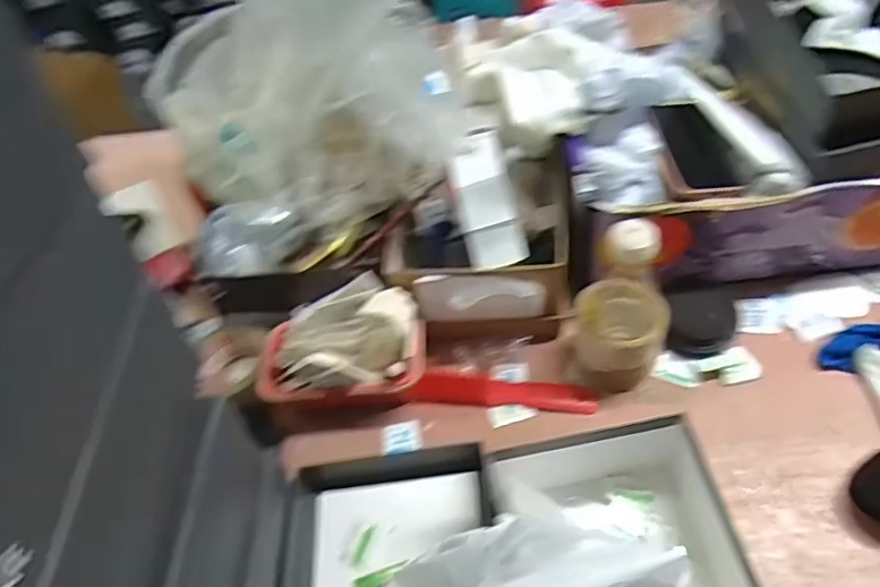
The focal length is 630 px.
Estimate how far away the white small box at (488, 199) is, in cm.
65.9
